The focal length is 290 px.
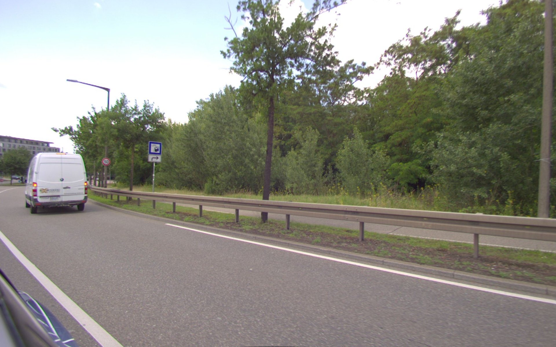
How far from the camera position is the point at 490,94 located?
397 inches

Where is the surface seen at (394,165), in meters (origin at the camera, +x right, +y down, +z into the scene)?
(7.60, -0.41, 18.23)

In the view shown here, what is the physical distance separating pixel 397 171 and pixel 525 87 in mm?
10765

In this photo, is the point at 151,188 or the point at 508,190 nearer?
the point at 508,190

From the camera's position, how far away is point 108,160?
2290cm

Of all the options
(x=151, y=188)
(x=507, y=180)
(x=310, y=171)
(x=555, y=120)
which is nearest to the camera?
(x=555, y=120)

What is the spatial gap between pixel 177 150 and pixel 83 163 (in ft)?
39.2

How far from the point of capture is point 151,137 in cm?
1687

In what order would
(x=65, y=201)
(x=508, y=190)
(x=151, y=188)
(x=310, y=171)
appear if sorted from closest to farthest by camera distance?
(x=508, y=190)
(x=65, y=201)
(x=310, y=171)
(x=151, y=188)

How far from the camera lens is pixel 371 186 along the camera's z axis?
39.6ft

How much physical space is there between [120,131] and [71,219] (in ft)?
21.6

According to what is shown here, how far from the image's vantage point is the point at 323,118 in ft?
74.8

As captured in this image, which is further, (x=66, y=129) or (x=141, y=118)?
(x=66, y=129)

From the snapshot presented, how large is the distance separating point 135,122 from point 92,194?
6.07 m

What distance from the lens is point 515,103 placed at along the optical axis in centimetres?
795

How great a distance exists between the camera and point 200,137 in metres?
21.1

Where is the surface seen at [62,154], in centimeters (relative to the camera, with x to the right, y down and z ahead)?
(-825, -68, 1131)

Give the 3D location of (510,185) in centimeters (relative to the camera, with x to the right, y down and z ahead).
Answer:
(751, 41, 915)

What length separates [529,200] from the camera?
9495mm

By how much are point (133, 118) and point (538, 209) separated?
18.1m

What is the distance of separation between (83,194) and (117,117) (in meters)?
6.06

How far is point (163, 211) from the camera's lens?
1204 centimetres

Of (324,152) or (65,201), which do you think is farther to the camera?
(324,152)
